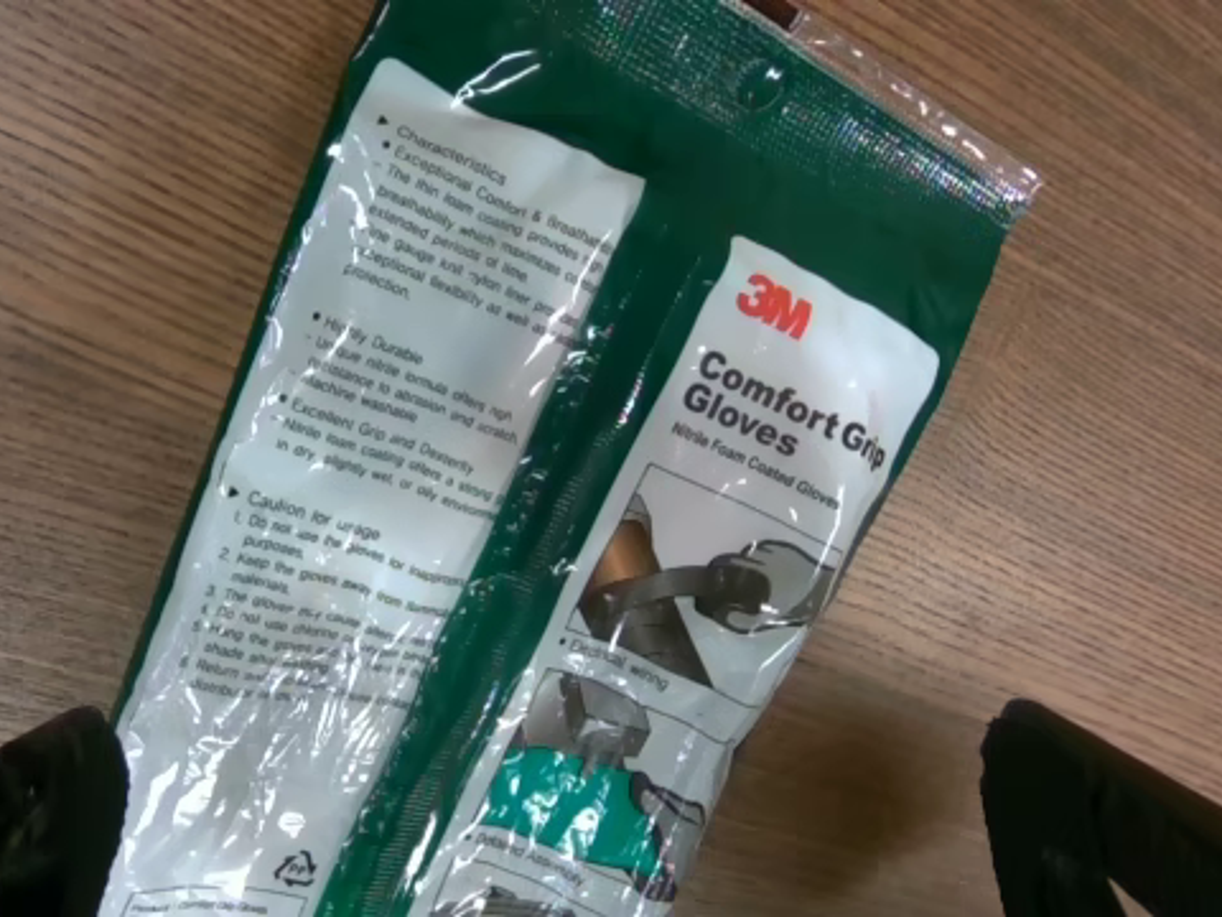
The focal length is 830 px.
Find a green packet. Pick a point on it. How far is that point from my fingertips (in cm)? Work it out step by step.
Where the fingertips would meet: pixel (545, 753), depth: about 9.5 cm
Green packet: pixel (650, 220), depth: about 15.2 cm
Ahead = object depth - fingertip depth = 15.2 - 9.5 = 5.7 cm
Right of the fingertips: about 1.9 cm
Down from the fingertips: about -7.8 cm
Distance = sqrt(ahead^2 + right^2 + down^2) = sqrt(5.7^2 + 1.9^2 + (-7.8)^2) = 9.8 cm
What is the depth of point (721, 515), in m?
0.169
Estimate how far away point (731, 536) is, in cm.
17.0
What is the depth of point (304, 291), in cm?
14.0
